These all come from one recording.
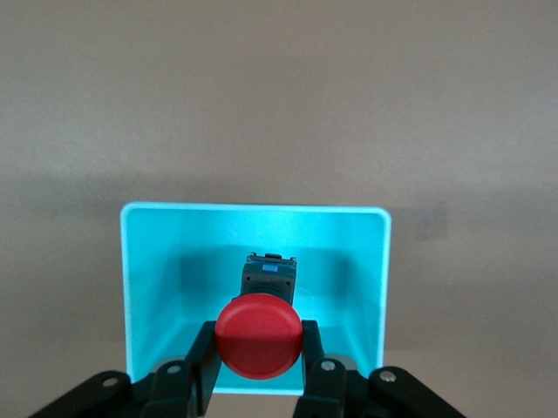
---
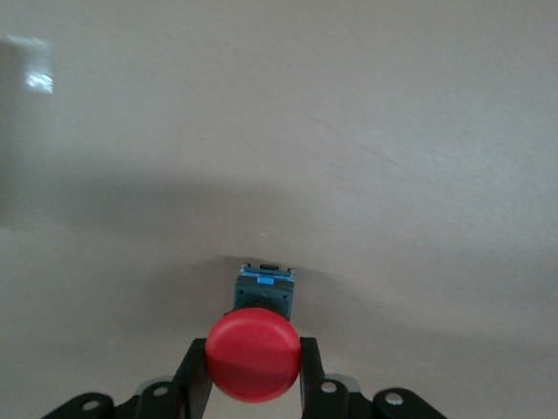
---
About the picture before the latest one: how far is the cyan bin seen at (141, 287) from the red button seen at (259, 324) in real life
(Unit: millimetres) 89
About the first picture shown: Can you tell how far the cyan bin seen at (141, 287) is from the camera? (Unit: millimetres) 199
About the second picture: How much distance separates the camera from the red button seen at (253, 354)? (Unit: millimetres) 149
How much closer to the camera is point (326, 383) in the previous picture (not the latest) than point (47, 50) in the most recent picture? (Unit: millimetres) 117
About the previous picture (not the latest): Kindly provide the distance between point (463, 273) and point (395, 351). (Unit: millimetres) 81
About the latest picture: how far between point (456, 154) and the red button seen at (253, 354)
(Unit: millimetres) 171
